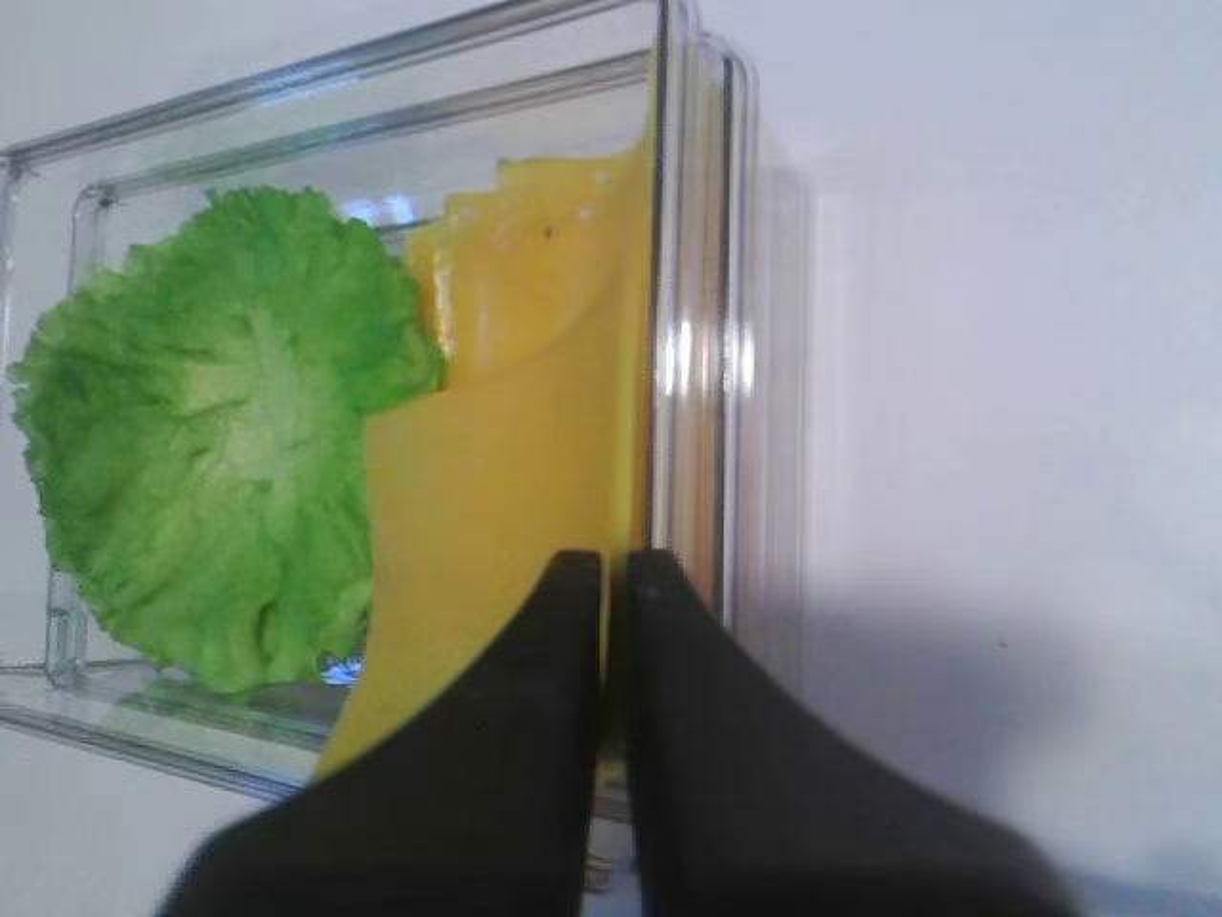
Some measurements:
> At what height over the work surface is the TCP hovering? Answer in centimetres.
7.8 centimetres.
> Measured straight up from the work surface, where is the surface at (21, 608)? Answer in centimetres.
0.0 centimetres.
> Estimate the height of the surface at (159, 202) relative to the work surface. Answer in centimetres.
4.0 centimetres.
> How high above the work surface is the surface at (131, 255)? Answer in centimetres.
4.1 centimetres.
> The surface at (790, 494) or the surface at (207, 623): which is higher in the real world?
The surface at (207, 623).
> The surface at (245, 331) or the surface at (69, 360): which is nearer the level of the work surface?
The surface at (245, 331).
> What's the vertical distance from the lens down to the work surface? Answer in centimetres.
18.5 centimetres.
